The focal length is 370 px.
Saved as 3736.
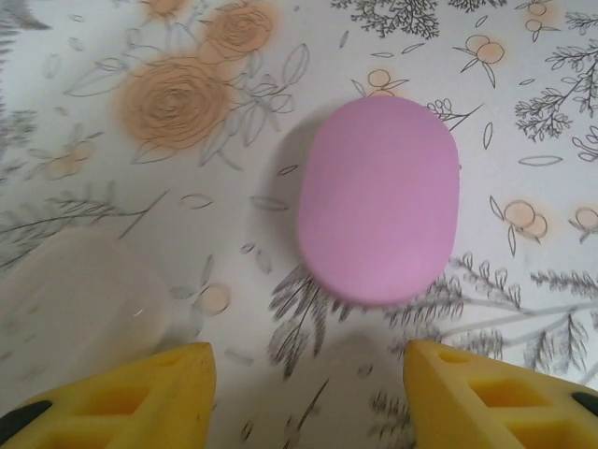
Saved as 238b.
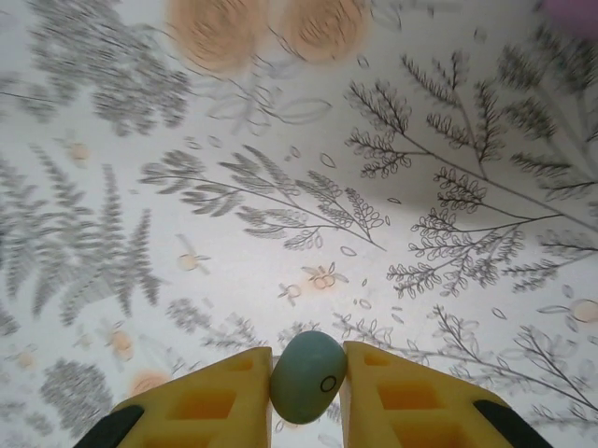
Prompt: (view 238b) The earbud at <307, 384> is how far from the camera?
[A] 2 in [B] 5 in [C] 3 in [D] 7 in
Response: C

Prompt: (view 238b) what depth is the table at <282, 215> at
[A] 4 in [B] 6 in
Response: B

